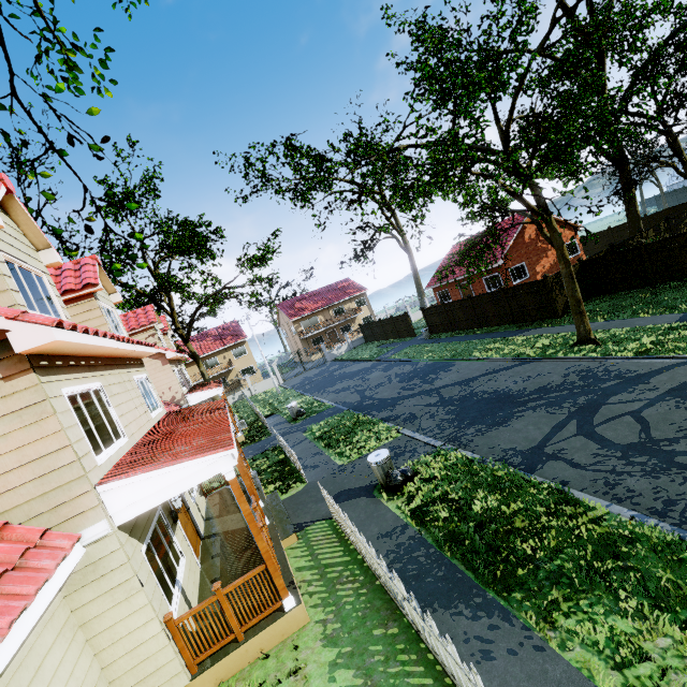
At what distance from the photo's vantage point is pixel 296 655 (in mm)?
5648

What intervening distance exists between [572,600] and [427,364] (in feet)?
55.9

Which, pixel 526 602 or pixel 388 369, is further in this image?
pixel 388 369

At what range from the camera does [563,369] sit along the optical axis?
507 inches

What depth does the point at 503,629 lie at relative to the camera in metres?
4.88

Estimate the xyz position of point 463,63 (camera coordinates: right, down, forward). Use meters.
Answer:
(4.07, -9.50, 11.67)

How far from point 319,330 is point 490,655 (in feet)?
149

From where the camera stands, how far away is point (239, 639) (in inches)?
231

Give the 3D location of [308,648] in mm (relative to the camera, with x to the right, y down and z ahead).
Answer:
(-580, 5074, 5707)

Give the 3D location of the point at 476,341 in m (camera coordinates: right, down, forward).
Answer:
(8.44, -0.10, 21.88)

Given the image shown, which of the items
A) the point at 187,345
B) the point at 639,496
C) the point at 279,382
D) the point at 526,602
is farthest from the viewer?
the point at 279,382

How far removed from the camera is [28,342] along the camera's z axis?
15.7 ft

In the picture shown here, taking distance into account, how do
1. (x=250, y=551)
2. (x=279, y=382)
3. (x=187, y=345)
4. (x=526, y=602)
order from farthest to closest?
1. (x=279, y=382)
2. (x=187, y=345)
3. (x=250, y=551)
4. (x=526, y=602)

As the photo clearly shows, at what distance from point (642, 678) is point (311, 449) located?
12007 mm

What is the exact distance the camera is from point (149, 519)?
22.3 feet

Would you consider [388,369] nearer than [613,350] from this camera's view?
No

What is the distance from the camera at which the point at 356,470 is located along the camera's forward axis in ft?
37.1

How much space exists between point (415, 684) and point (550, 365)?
40.3 feet

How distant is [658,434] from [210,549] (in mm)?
11195

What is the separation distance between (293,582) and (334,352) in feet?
118

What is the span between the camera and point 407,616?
18.0 ft

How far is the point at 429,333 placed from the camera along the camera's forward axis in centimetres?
3050

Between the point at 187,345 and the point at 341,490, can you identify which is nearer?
the point at 341,490
